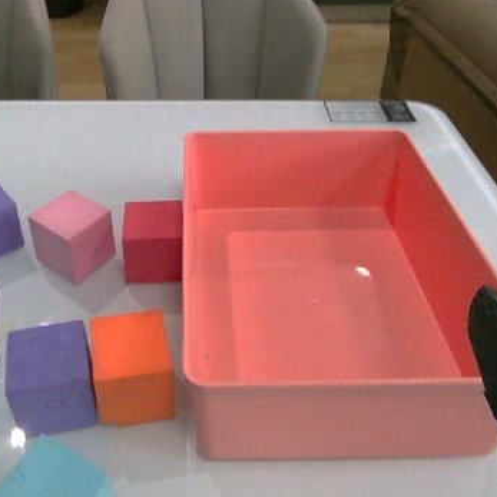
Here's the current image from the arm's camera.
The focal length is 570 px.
Are the gripper fingertips closer than 0.1 m to the blue block @ (53, 479)?
1) Yes
2) No
2) No
